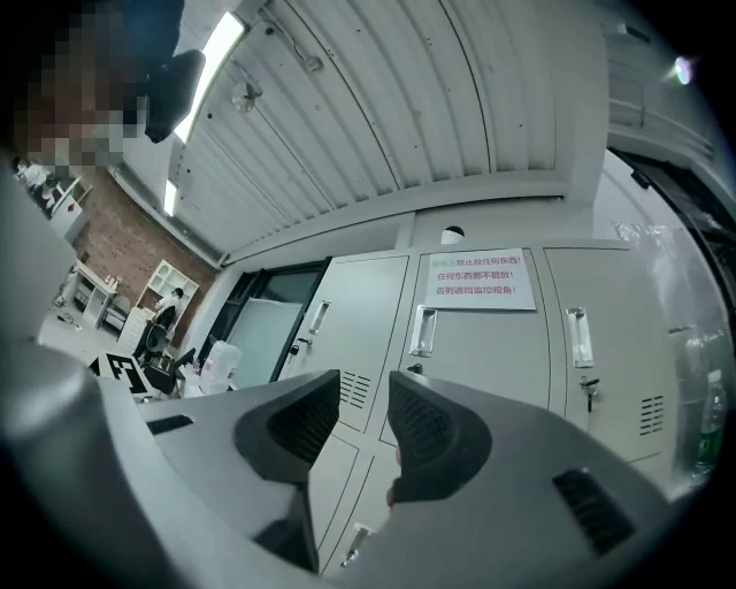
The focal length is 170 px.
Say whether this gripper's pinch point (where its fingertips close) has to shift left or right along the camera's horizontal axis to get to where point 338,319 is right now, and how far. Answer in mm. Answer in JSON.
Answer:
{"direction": "left", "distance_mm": 65}

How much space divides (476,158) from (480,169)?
9.3cm

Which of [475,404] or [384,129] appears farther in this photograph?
[384,129]

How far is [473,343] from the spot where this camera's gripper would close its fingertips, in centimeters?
25.7

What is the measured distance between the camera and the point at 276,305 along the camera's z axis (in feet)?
6.759

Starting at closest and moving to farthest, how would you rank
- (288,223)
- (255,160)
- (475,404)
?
(475,404) < (255,160) < (288,223)

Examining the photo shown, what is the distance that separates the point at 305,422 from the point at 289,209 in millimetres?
2243

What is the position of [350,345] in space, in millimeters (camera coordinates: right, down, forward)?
(-37, 128, 387)

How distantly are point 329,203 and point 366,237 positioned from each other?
56.3cm

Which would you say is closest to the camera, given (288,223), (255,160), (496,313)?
(496,313)

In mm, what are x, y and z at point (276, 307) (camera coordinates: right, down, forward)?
(-1122, 223, 2033)

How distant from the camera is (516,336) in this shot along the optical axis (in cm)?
23.6

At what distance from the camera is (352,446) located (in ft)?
0.850

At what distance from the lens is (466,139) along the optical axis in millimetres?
844

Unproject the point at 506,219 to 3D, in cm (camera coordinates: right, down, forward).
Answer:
(89.3, -45.1, 88.7)

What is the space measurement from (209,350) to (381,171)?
3.841m

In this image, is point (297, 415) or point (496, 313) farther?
point (496, 313)

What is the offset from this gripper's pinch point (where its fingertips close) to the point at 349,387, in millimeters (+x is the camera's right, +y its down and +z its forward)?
(-29, 148, 226)

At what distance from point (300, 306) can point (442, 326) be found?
5.587 feet

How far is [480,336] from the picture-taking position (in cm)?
27.0

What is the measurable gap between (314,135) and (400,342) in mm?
1575

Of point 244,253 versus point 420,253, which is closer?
point 420,253

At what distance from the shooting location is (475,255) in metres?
0.356

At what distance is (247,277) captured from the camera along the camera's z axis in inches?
124.54

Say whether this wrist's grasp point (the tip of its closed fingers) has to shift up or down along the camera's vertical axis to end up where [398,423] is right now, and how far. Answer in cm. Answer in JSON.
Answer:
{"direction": "down", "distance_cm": 3.0}

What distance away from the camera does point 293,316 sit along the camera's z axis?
5.747ft

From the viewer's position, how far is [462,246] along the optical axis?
38.6 cm
